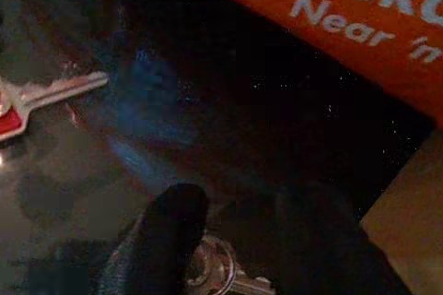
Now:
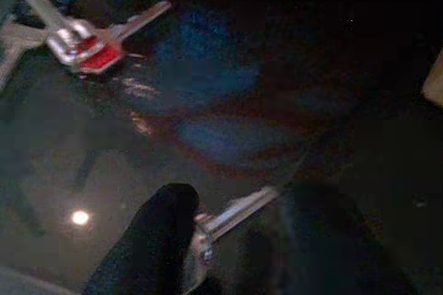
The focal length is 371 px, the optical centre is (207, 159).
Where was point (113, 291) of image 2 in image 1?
on the gripper
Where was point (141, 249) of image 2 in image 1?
on the gripper
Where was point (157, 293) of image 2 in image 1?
on the gripper
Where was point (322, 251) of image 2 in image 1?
on the gripper
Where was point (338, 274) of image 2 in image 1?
on the gripper
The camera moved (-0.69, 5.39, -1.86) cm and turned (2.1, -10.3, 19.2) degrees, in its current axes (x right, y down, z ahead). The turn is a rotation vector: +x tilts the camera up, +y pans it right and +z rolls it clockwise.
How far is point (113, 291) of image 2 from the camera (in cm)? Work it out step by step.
Same point in image 1: it moves with the camera, so can't triangulate
Depth by eye ≈ 6.2 cm
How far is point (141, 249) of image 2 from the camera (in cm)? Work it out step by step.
Same point in image 1: it moves with the camera, so can't triangulate
Depth by eye ≈ 7.0 cm
